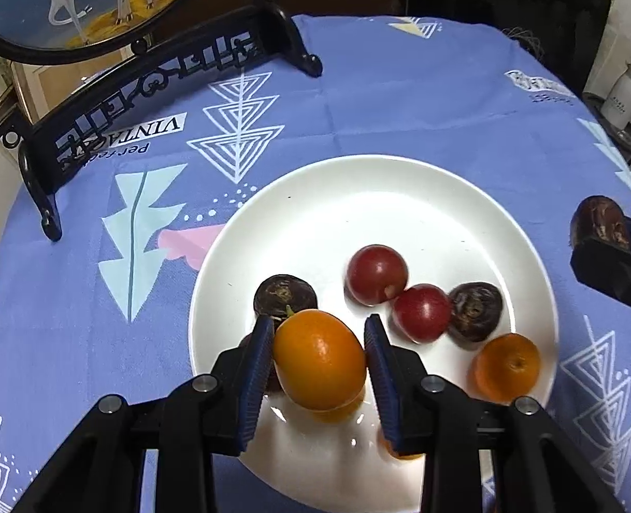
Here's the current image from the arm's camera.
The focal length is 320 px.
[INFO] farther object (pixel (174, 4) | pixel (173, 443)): pixel (174, 4)
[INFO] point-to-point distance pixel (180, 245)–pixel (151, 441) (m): 0.209
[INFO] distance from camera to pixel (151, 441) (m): 0.064
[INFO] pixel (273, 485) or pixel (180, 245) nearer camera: pixel (273, 485)
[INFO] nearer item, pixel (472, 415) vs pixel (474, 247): pixel (472, 415)
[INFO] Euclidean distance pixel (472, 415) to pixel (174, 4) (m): 0.398
